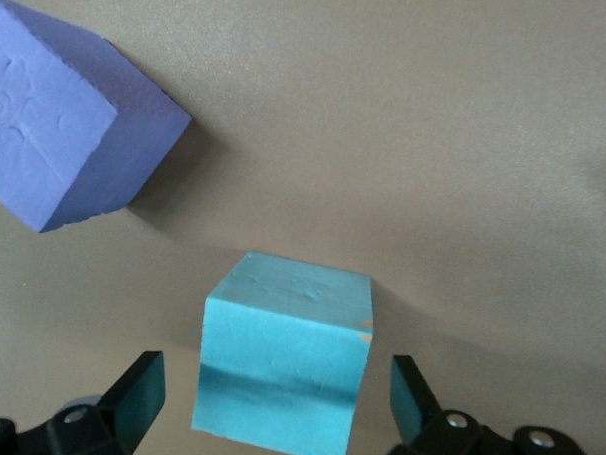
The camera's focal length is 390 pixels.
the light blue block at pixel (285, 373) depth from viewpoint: 0.138m
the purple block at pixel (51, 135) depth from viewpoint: 0.131m
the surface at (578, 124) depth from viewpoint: 0.162m
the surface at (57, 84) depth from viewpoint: 0.126m
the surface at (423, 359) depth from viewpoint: 0.195m
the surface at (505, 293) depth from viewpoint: 0.182m
